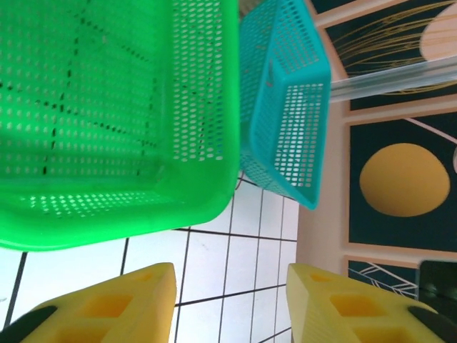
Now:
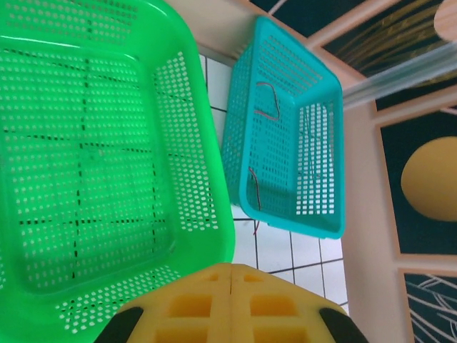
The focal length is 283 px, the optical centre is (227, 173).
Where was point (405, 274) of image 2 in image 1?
[350, 261]
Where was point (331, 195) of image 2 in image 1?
[309, 170]
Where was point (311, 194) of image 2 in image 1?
[289, 167]
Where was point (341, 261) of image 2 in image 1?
[295, 243]
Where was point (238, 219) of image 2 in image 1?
hidden
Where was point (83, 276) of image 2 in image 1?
[56, 175]
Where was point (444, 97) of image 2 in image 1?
[409, 108]
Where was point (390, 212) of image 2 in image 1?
[346, 204]
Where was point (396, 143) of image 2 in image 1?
[362, 142]
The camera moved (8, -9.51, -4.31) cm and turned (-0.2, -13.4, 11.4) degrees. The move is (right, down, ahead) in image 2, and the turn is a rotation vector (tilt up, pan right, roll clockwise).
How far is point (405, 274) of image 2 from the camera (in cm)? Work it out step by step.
In image 1: (350, 261)
Lens distortion: small
Without the rotation = (350, 261) rotated by (0.2, 13.4, -11.4) degrees = (457, 236)
Disparity in x = 457 - 405 = 52 px
Pixels from centre = 457 - 227 = 230 px
Depth = (focal length * move right - pixels from centre * move ahead) / disparity = (283 * 8 - 230 * (-4.31)) / 52 = (2264 - (-991.3)) / 52 = 3255.3 / 52 = 62.6 cm
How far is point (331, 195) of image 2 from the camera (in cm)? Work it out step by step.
In image 1: (309, 170)
Lens distortion: small
Without the rotation = (309, 170) rotated by (0.2, 13.4, -11.4) degrees = (384, 144)
Disparity in x = 384 - 331 = 53 px
Pixels from centre = 384 - 227 = 157 px
Depth = (focal length * move right - pixels from centre * move ahead) / disparity = (283 * 8 - 157 * (-4.31)) / 53 = (2264 - (-676.67)) / 53 = 2940.67 / 53 = 55.5 cm
